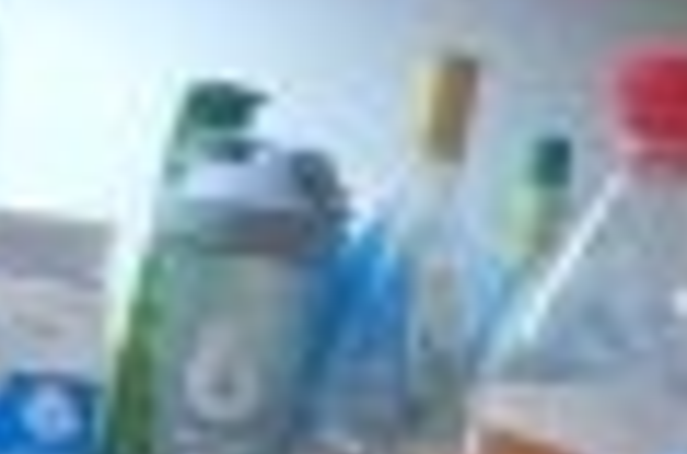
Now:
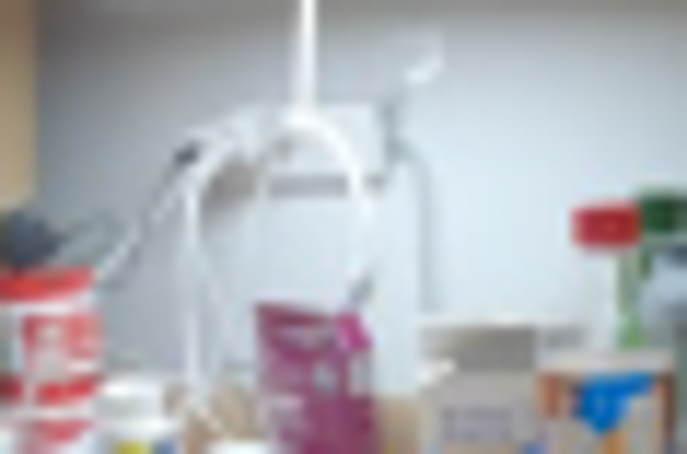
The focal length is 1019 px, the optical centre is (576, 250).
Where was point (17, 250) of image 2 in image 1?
out of view
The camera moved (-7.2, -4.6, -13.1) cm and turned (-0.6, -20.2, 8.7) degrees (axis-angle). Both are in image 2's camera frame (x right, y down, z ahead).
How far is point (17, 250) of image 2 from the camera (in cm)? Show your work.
Match in image 1: out of view, so can't triangulate
Depth: about 81.1 cm
